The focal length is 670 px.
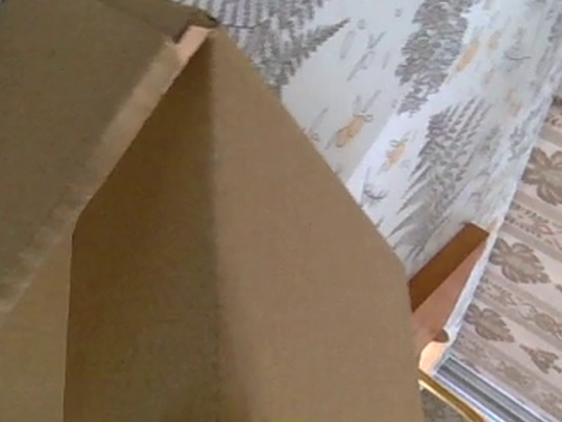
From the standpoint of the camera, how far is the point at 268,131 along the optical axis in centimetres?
13.0

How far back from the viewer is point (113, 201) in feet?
0.371

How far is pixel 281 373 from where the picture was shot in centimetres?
11.5

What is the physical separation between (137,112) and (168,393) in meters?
0.041

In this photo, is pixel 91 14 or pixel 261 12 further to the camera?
pixel 261 12

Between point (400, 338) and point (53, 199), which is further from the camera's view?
point (400, 338)

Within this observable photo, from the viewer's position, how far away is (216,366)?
93mm

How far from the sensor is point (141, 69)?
0.316ft

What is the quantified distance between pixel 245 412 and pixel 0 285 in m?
0.041

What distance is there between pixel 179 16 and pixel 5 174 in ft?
0.119

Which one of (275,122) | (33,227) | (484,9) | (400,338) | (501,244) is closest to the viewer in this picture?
(33,227)

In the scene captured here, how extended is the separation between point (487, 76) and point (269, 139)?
0.897 ft

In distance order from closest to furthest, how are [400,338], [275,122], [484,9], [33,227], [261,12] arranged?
[33,227], [275,122], [261,12], [400,338], [484,9]

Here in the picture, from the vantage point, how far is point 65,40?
104mm

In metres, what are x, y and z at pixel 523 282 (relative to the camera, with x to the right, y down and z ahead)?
(0.253, 0.075, 0.749)

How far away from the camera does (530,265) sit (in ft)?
2.371

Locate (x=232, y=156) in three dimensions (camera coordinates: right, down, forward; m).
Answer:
(-0.008, -0.009, 0.111)

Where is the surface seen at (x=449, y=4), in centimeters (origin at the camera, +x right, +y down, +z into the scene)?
(6.7, -8.3, 27.9)

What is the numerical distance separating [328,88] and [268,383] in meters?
0.146

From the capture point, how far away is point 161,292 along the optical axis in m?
0.102

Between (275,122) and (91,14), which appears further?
(275,122)

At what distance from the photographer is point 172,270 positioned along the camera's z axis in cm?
10.2

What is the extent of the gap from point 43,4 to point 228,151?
0.040m
